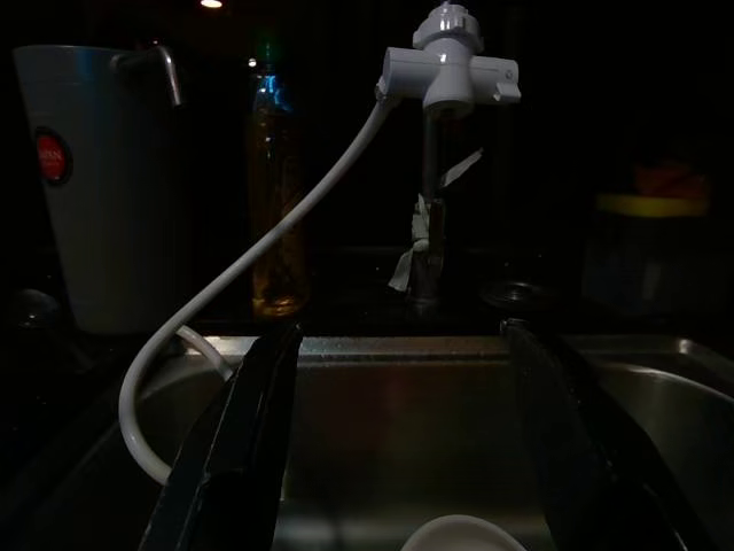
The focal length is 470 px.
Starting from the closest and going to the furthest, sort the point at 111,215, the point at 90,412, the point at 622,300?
the point at 90,412, the point at 111,215, the point at 622,300

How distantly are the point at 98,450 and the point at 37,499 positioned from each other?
0.053 m

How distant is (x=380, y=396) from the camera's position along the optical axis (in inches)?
17.61

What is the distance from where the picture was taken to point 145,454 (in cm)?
28.4

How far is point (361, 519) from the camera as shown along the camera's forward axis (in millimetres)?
458

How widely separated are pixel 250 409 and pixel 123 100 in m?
0.372

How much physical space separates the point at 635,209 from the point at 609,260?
0.193 feet

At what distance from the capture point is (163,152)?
39.9 centimetres

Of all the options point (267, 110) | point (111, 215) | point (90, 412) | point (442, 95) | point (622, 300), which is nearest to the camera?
point (442, 95)

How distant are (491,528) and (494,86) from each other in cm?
32.1

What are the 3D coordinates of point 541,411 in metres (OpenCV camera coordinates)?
(0.033, 0.028, 0.088)

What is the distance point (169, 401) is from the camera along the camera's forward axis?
404 mm

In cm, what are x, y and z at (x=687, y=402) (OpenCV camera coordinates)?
(28.2, 12.1, 40.7)

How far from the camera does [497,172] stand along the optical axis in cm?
50.6

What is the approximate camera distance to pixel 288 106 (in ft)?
1.428

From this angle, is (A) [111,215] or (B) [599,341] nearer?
(A) [111,215]

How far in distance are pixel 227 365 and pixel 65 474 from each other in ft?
0.501

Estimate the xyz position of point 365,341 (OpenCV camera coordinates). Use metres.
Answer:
(-0.001, 0.075, 0.460)

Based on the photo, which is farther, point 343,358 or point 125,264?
point 343,358

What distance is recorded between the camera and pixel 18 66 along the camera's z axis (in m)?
0.366

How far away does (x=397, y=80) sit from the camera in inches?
11.04

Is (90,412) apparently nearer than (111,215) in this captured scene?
Yes

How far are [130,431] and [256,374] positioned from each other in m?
0.264
